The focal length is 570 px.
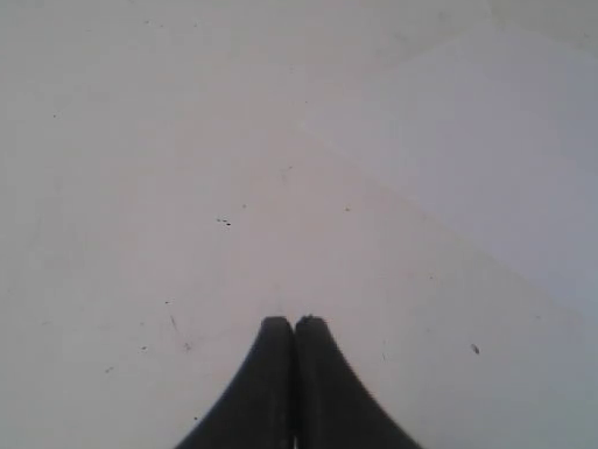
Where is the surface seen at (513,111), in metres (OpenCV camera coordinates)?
(0.144, -0.076, 0.389)

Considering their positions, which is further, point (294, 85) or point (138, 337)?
point (294, 85)

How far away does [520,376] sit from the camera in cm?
25.0

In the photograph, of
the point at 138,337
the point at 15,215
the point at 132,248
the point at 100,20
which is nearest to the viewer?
the point at 138,337

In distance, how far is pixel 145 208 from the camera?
0.333 metres

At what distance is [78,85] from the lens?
0.431 meters

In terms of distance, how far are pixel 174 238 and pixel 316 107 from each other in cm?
14.8

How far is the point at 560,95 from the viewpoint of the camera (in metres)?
0.400

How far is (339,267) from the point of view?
11.66 inches

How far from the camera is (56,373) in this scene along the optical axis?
257 mm

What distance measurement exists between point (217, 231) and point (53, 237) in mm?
92

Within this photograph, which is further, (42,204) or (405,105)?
(405,105)

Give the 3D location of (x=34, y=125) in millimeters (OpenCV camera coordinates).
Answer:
(-184, -69, 396)

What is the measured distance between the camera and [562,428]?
23.3cm

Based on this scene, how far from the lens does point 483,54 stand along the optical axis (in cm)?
44.2

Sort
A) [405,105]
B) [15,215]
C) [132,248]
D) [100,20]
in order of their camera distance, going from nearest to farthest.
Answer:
[132,248] < [15,215] < [405,105] < [100,20]

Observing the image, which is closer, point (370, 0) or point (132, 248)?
point (132, 248)

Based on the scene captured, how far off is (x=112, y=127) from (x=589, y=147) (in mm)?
309

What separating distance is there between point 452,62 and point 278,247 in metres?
0.226

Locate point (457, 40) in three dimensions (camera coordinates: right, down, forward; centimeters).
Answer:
(12.6, -14.6, 45.7)

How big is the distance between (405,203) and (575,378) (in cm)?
12.4

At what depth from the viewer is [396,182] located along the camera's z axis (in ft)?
1.121

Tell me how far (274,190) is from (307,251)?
2.08 inches
